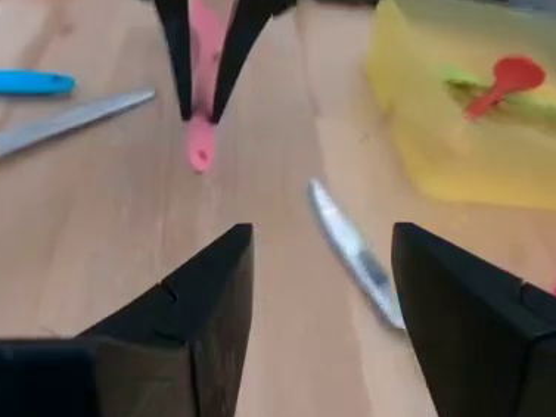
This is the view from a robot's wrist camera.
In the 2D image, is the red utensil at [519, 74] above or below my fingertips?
In the 2D image, the red utensil at [519, 74] is above the fingertips.

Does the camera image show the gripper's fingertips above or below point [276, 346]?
In the camera image, the gripper's fingertips are above point [276, 346].

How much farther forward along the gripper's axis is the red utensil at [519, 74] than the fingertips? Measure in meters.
It's 0.316 meters.

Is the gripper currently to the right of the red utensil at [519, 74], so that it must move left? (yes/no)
No.

